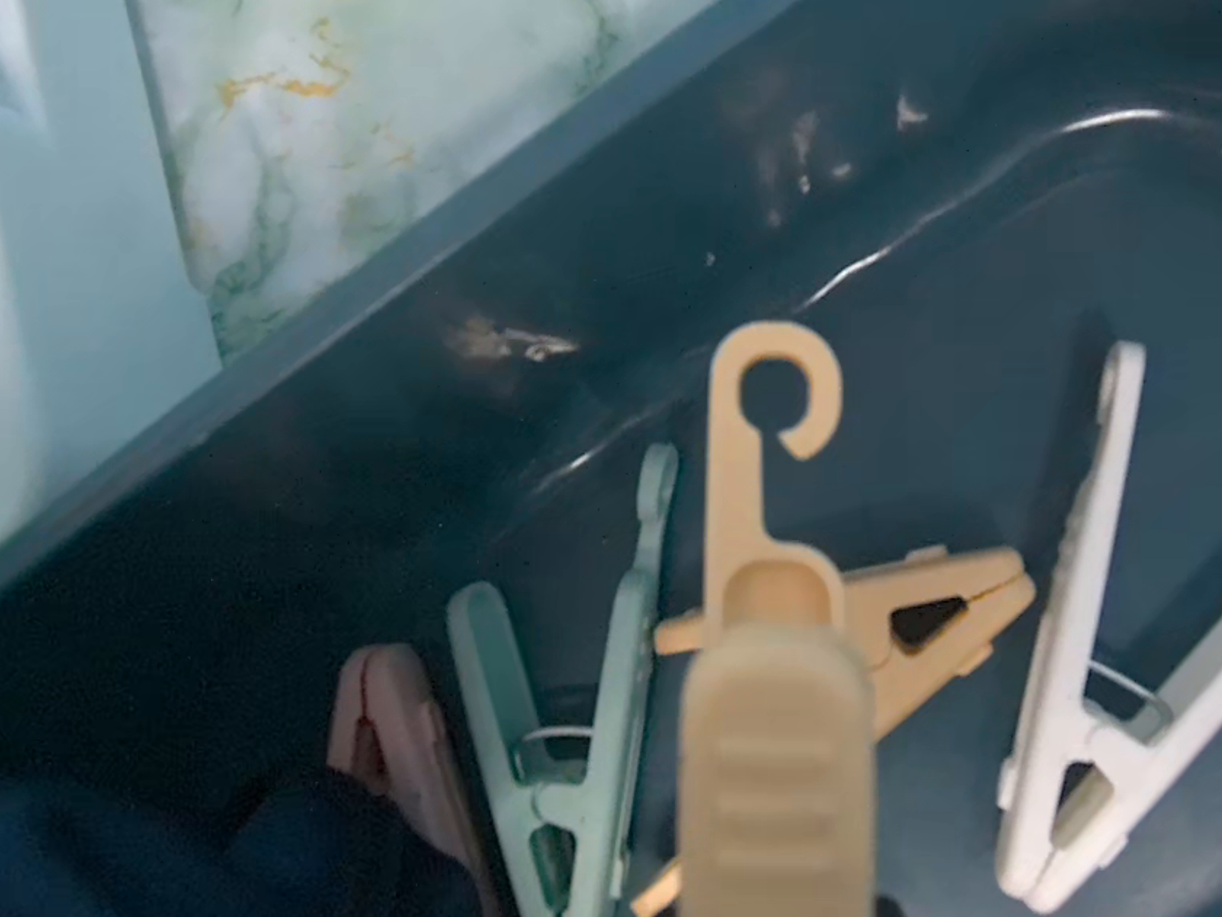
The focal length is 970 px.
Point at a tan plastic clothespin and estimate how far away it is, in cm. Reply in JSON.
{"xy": [806, 780], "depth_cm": 6.9}
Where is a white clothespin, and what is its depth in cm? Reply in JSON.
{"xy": [1058, 836], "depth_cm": 14.4}
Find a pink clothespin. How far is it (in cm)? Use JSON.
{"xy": [389, 744], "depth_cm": 15.6}
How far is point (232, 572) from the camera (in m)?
0.144
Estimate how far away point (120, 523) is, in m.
0.121
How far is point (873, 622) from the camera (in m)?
0.146
